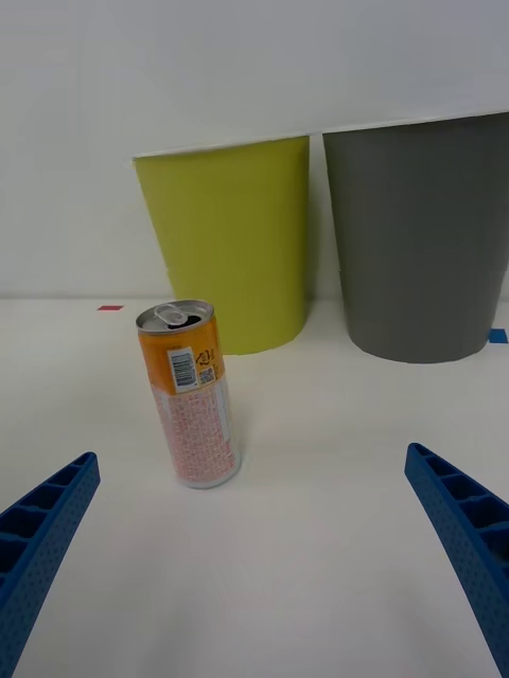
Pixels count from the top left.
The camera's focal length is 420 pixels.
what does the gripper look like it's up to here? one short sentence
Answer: It seems to be approaching a drink can to pick it up, perhaps to drop it in one of the bins.
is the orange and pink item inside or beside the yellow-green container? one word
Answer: Beside
Given the spot at pixel <474, 648> and the spot at pixel <107, 431>, return the one closer to the camera.
Answer: the spot at pixel <474, 648>
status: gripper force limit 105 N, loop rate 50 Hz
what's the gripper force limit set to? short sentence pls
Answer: The gripper force limit is 105 N.
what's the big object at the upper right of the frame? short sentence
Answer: It's a dark grey, tapered bin.
Estimate the distance that separates the spot at pixel <292, 647> and the can near <191, 392>.
Answer: 0.148 metres
Depth-wise, which is further back, the can near <191, 392> or the spot at pixel <292, 647>?
Answer: the can near <191, 392>
